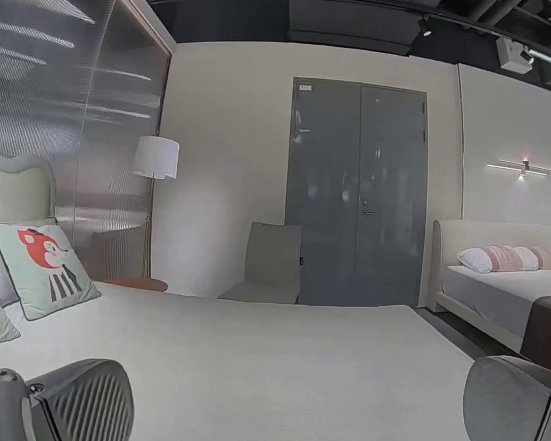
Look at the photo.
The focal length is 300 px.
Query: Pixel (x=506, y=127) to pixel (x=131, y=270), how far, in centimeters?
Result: About 433 centimeters.
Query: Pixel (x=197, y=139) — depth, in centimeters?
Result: About 295 centimeters.
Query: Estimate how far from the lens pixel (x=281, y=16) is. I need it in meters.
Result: About 2.90 meters.
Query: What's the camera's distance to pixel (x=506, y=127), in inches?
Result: About 109 inches.
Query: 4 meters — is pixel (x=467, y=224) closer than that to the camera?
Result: Yes.
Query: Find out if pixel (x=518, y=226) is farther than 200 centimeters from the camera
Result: Yes.
